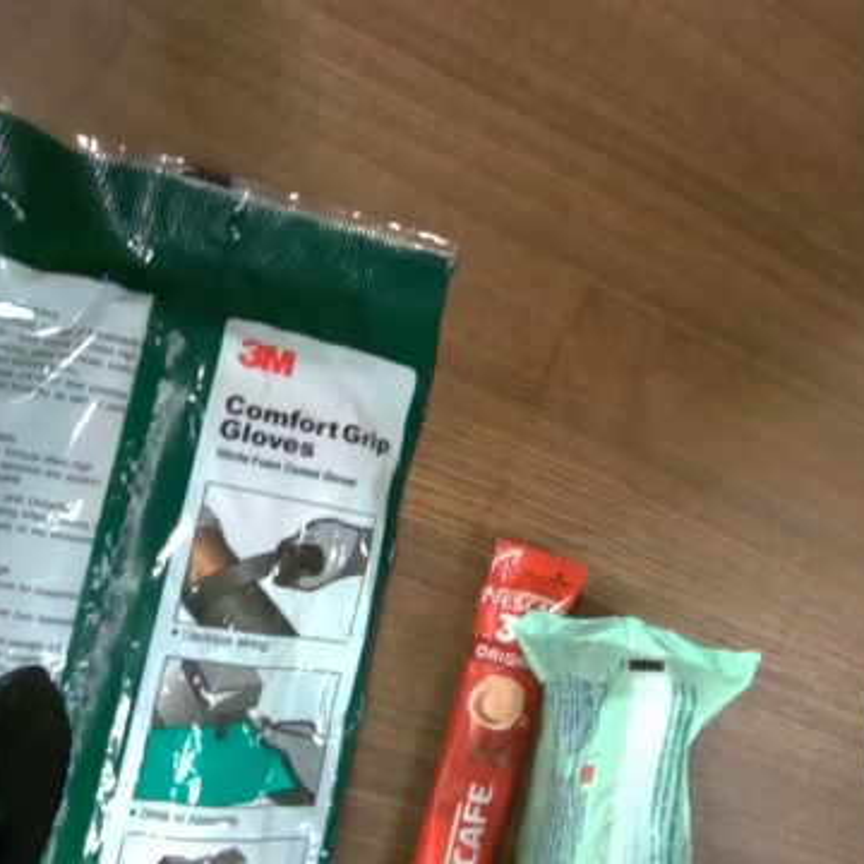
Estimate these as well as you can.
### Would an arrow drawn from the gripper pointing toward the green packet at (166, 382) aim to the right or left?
left

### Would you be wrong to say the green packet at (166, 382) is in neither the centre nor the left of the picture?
yes

